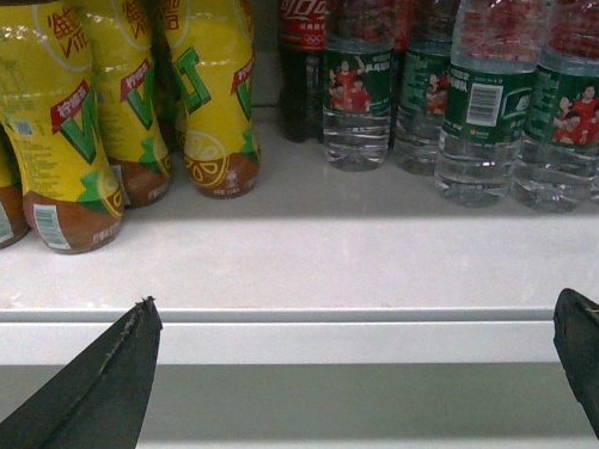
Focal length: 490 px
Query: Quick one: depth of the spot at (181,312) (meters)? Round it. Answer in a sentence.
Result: It's 0.30 m away.
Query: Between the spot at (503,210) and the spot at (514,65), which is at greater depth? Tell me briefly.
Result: The spot at (503,210), I'd say.
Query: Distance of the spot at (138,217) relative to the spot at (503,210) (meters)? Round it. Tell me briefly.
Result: 0.30 m
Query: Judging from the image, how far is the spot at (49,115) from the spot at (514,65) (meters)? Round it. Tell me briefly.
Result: Around 0.31 m.
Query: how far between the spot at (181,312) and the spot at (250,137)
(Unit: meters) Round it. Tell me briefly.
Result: Somewhere around 0.17 m.
